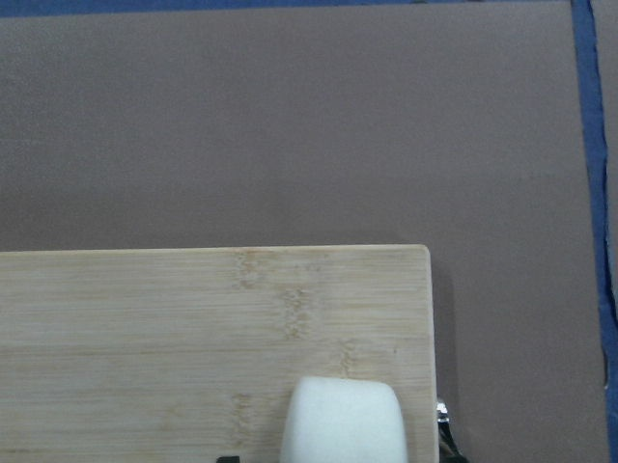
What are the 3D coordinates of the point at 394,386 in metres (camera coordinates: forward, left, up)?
(0.165, -0.031, -0.056)

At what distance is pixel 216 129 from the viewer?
0.190m

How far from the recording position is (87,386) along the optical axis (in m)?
0.165

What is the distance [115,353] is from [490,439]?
149 millimetres

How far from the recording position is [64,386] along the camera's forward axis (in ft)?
0.543

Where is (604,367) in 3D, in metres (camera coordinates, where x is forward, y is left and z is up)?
(0.180, -0.119, -0.054)

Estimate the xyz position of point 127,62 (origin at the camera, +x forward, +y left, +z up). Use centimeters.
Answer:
(19.3, 7.8, 7.4)

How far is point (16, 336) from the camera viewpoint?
167 mm

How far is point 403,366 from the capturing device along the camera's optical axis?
0.543 ft

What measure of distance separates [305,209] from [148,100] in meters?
0.082

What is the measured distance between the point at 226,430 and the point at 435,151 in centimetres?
13.7

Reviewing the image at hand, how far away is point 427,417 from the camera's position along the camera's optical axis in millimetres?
164

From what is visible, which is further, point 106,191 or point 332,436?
point 106,191

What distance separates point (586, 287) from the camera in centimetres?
18.4

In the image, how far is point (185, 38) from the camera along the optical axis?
0.635ft

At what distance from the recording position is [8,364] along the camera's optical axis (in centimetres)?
16.6

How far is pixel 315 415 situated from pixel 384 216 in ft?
0.281

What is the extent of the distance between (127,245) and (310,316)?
81 mm

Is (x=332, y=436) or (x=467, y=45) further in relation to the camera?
(x=467, y=45)

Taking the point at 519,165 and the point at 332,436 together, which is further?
the point at 519,165

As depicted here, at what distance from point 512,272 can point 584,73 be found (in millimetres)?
92
